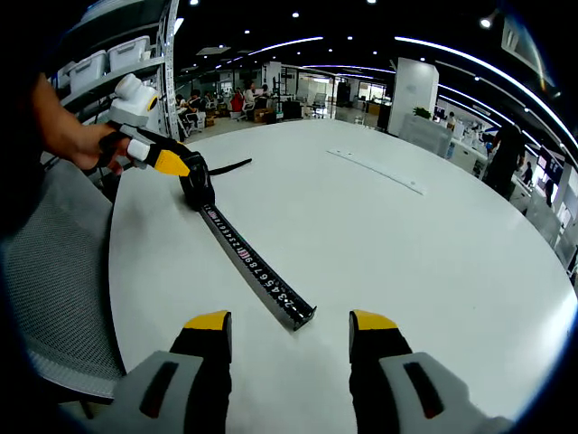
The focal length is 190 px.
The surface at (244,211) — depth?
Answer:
Roughly 289 mm.
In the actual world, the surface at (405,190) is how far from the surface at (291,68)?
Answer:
Roughly 6547 mm in a straight line.
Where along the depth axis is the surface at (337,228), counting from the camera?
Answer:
Somewhere near 264 mm.
